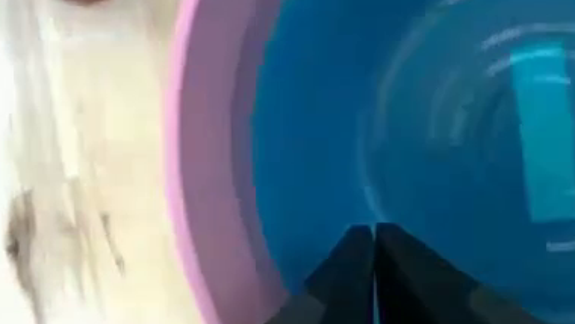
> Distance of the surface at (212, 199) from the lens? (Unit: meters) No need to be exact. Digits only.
0.10
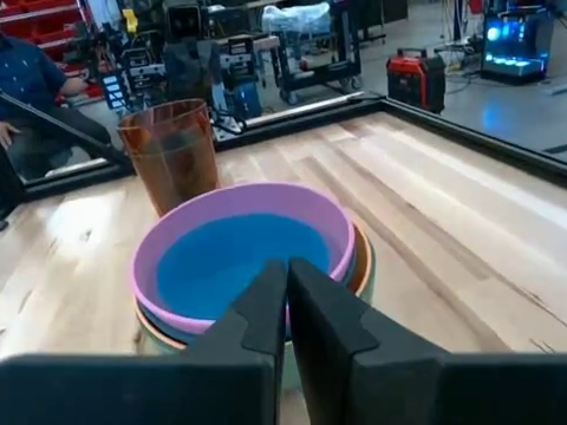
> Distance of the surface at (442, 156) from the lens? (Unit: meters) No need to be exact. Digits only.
0.54
